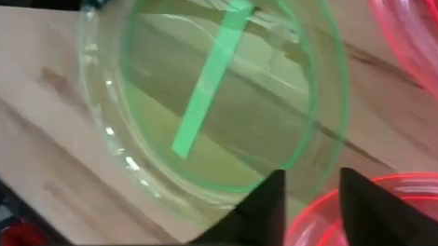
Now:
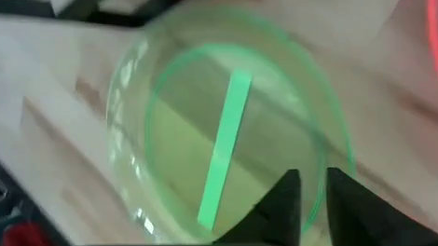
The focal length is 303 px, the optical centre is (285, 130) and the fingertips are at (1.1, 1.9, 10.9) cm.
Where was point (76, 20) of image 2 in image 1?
[26, 5]
